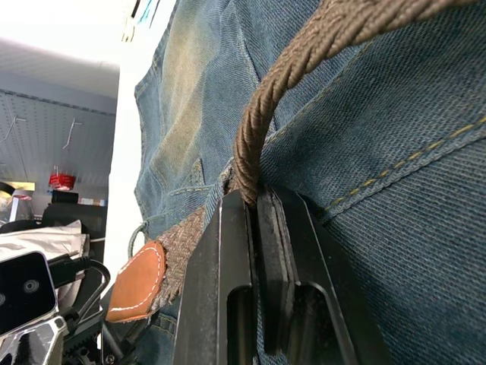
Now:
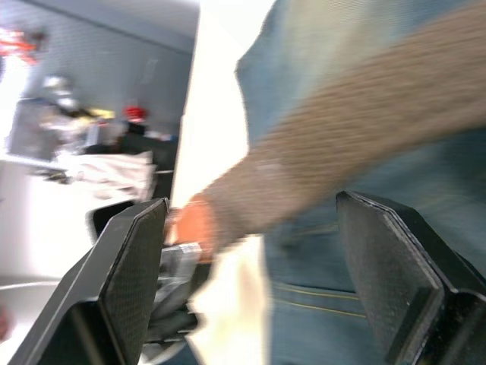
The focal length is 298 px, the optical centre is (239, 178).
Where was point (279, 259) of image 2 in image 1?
hidden
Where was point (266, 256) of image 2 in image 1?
hidden
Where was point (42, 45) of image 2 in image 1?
out of view
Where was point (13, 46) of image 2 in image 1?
out of view
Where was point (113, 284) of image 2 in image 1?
on the gripper
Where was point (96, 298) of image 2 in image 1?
on the gripper
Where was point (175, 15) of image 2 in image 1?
[93, 79]
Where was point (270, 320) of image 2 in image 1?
out of view
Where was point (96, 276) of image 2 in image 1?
on the gripper
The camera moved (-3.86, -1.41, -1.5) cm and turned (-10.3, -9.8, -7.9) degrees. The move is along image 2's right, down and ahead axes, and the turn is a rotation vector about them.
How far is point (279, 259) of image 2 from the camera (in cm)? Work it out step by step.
In image 1: hidden, so can't triangulate
Depth by eye: about 23.4 cm
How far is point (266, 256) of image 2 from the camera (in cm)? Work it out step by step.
In image 1: hidden, so can't triangulate
Depth by eye: about 25.8 cm
